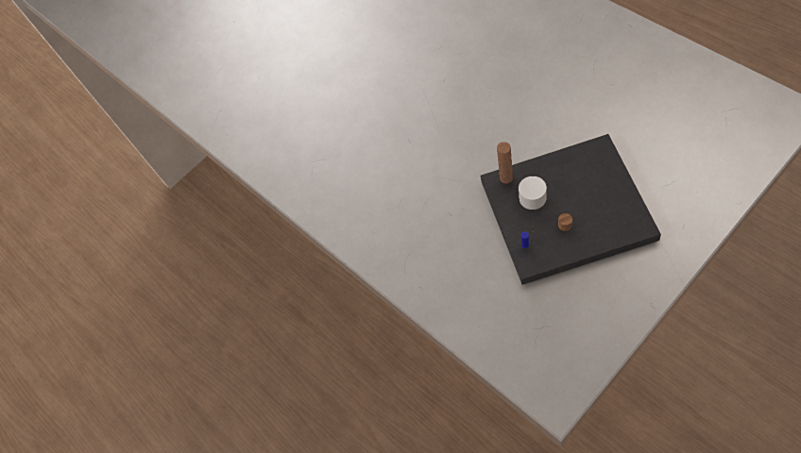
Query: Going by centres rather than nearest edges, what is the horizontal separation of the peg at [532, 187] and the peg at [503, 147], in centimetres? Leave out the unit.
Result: 4.4
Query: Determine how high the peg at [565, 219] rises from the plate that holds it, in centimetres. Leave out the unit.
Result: 1.4
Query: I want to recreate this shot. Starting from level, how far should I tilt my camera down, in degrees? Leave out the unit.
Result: 60
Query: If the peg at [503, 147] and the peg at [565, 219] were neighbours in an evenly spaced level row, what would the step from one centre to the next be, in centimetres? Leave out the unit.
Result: 9.7
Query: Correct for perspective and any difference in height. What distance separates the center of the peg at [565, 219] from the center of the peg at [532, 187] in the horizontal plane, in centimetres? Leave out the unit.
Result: 5.3
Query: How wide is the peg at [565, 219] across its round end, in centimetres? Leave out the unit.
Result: 1.6
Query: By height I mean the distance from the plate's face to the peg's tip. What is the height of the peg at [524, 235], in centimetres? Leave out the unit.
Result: 2.5
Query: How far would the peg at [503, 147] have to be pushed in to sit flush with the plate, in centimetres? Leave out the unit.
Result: 6.7
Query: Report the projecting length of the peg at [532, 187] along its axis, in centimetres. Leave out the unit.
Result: 2.4
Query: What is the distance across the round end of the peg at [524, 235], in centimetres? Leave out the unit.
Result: 0.9
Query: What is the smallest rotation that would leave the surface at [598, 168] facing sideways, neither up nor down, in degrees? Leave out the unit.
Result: 90
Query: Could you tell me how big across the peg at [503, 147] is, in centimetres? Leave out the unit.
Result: 1.6
